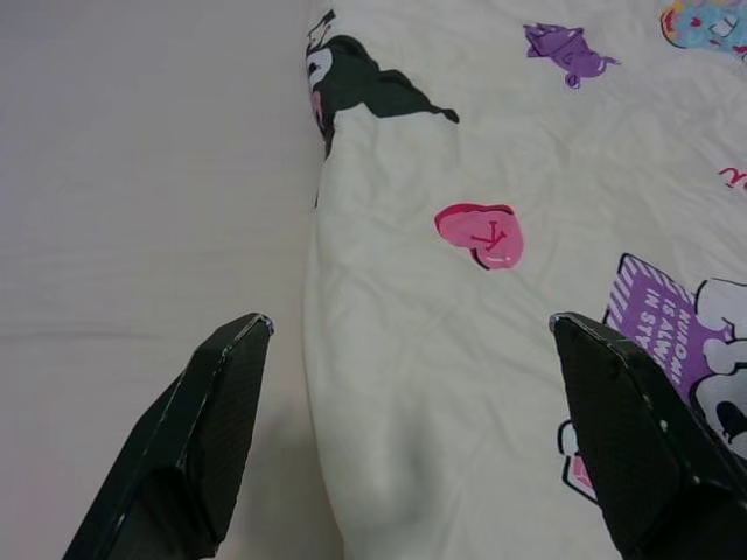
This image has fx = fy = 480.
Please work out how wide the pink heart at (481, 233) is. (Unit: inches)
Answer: Maybe 2.5 in.
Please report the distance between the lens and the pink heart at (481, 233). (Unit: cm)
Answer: 37.0 cm or so.
